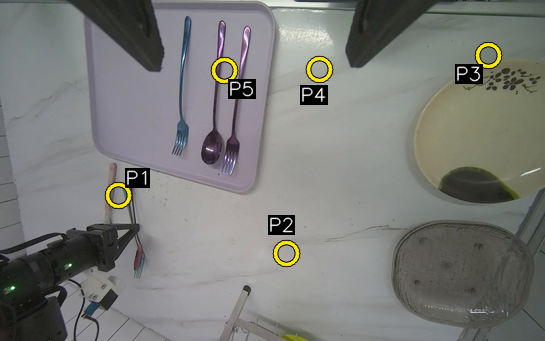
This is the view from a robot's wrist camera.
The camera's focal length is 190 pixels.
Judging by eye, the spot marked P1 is 442 mm from the camera.
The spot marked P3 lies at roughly 216 mm from the camera.
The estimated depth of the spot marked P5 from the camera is 311 mm.
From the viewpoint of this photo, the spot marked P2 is 339 mm away.
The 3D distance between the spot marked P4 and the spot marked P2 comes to 282 mm.
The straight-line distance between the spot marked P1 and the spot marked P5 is 368 mm.
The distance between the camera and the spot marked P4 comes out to 271 mm.
